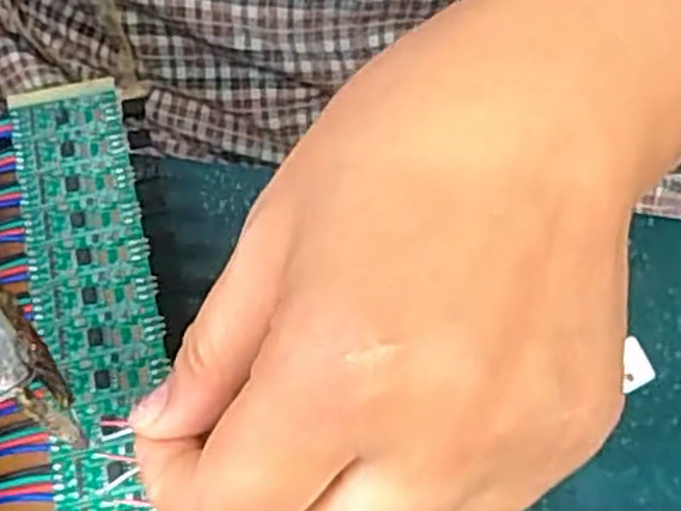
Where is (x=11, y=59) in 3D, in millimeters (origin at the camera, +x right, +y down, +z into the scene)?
(-141, -84, 339)

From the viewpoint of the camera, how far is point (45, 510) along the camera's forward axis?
0.634ft

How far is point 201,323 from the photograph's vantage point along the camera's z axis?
0.181m

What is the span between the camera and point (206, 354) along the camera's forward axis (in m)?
0.179

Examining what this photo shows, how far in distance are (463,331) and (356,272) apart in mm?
21

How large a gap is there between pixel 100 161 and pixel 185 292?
0.151 ft

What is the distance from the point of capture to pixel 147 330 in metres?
0.216

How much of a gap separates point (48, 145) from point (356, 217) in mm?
128

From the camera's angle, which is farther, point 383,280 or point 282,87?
point 282,87

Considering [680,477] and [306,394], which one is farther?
[680,477]

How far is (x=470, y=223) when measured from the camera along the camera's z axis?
0.151m

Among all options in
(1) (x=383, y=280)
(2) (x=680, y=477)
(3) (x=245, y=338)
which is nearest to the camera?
(1) (x=383, y=280)

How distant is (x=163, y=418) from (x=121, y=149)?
0.091 meters

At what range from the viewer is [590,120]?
16.8 centimetres

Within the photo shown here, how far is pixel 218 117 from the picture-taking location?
348mm

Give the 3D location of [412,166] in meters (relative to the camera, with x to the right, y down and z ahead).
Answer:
(0.012, -0.016, 0.153)

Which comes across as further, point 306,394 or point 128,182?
point 128,182

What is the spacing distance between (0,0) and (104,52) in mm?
71

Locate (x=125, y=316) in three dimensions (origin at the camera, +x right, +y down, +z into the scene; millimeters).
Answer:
(-58, 16, 217)

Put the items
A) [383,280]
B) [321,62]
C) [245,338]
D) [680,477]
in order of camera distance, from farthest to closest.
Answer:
[321,62], [680,477], [245,338], [383,280]

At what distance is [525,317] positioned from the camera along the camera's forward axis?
0.154 metres

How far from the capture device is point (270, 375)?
0.147m

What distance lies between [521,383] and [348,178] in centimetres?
4.8
